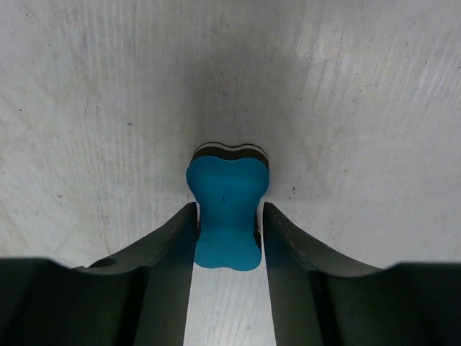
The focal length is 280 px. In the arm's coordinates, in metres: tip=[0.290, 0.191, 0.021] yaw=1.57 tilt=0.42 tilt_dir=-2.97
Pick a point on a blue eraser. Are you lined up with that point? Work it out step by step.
Blue eraser: at (225, 187)
Spot straight below the gripper: (228, 210)
Offset right in the picture ≈ 0.000 m
Offset up in the picture ≈ 0.019 m
Picture right, in the arm's axes = (cos(yaw), sin(yaw)) = (cos(1.57), sin(1.57)) = (0.001, 1.000)
Picture up, in the arm's axes = (-sin(yaw), cos(yaw)) = (-1.000, 0.001)
Move = offset right × picture right + offset up × picture up = 0.000 × (0.001, 1.000) + 0.019 × (-1.000, 0.001) = (-0.019, 0.000) m
New position = tip + move = (0.290, 0.191) + (-0.019, 0.000) = (0.271, 0.191) m
Distance to move = √((-0.019)² + 0.000²) = 0.019 m
Lined up (within 0.02 m)? 0.019 < 0.02, so yes
